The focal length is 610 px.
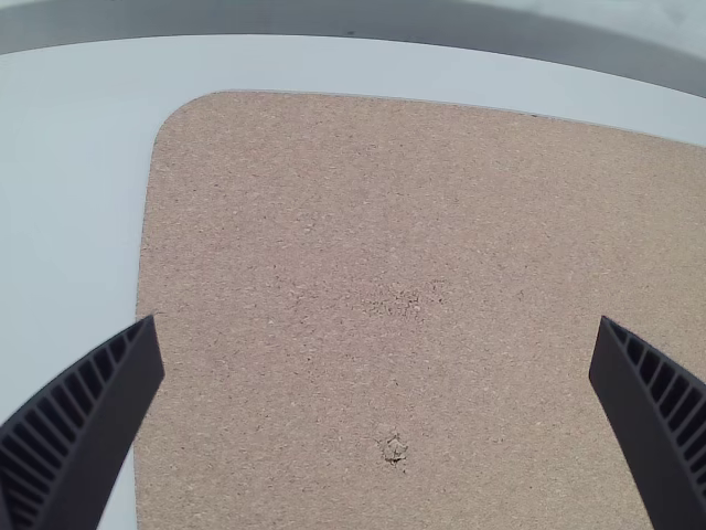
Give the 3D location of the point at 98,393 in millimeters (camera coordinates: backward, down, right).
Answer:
(-100, 22, -53)

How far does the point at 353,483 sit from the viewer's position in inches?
10.33

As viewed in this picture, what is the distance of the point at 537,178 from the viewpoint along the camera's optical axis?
337 millimetres

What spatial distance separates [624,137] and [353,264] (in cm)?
20.7

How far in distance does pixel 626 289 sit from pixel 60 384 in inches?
12.10

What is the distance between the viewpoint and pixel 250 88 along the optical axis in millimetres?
321

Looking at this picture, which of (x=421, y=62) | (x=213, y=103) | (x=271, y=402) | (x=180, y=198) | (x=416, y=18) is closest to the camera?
(x=271, y=402)

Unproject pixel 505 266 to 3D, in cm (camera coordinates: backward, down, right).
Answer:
(-31.4, -0.5, 6.5)

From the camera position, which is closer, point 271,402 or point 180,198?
point 271,402

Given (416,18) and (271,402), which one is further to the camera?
(416,18)

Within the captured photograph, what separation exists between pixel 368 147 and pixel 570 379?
16.3 centimetres

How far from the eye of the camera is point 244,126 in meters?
0.310

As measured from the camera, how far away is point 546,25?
70.7 cm

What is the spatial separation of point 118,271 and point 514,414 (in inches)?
8.16

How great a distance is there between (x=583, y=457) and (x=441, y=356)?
0.308 ft

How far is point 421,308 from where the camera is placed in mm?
297

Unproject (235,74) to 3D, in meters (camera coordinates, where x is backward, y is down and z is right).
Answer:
(-0.322, -0.115, -0.083)

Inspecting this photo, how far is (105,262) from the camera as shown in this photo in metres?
0.273

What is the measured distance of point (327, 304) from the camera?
0.946ft

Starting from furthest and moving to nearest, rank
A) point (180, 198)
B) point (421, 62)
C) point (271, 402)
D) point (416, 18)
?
point (416, 18), point (421, 62), point (180, 198), point (271, 402)

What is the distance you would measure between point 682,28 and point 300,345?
717mm

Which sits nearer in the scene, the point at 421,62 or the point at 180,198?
the point at 180,198

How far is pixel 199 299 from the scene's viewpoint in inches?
10.88
